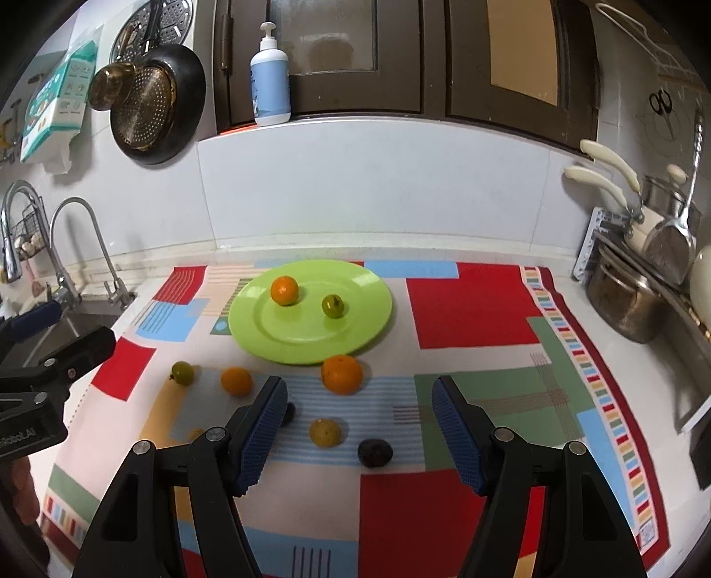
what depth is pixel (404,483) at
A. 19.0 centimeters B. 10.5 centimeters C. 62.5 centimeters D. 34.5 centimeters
A

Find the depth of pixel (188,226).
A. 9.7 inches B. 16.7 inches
B

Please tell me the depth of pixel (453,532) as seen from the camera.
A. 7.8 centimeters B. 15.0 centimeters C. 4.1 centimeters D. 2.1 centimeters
B

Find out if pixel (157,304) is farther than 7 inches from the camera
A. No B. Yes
B

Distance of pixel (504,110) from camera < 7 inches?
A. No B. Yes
A

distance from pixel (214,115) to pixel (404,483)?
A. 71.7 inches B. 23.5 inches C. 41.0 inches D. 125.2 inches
B

